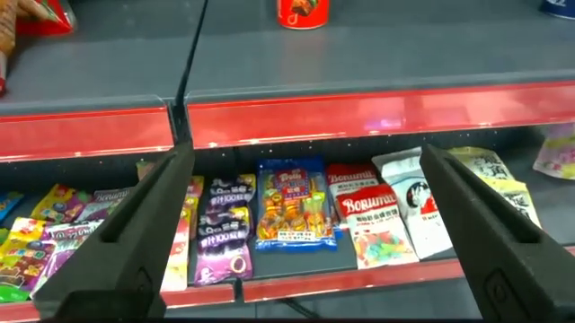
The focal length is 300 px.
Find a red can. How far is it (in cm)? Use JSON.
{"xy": [302, 13], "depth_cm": 34.8}
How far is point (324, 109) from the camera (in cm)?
26.2
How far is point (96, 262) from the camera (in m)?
0.07
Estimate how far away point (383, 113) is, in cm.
26.8
